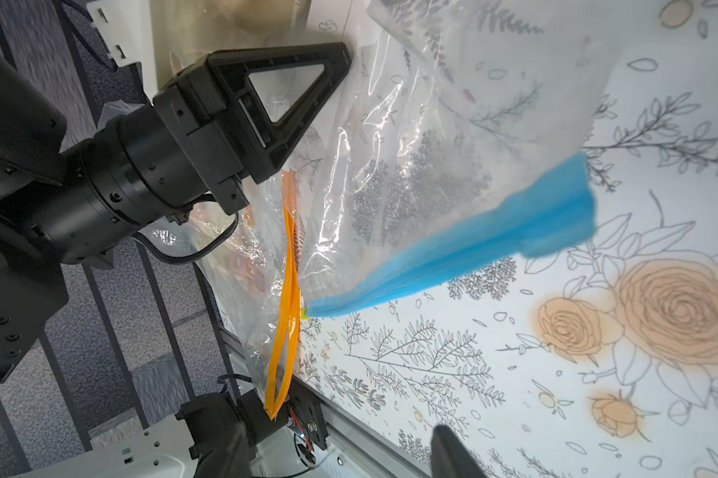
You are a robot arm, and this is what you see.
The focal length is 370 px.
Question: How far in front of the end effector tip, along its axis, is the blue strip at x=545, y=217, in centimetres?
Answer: Roughly 8 cm ahead of the tips.

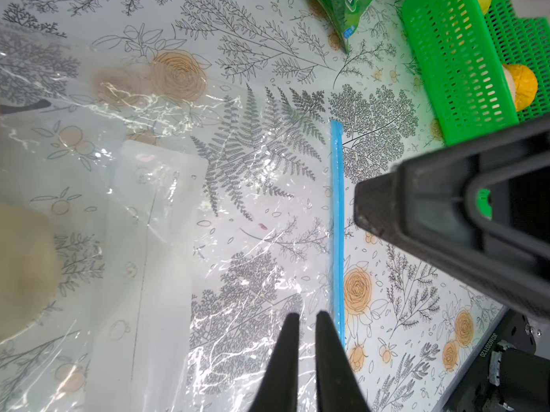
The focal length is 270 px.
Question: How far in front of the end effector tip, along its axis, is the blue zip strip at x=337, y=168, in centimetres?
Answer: Roughly 18 cm ahead of the tips.

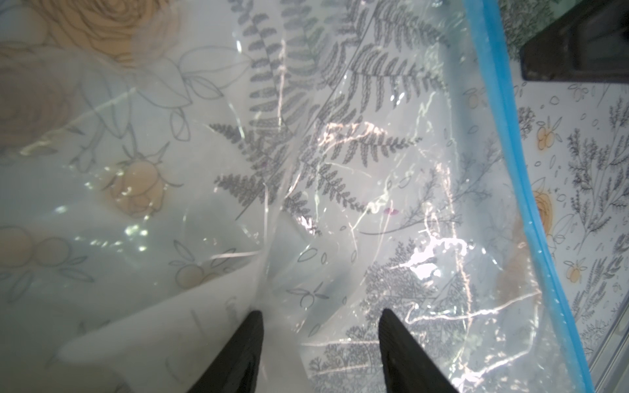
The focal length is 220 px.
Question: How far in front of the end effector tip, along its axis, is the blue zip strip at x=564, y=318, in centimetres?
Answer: Roughly 5 cm ahead of the tips.

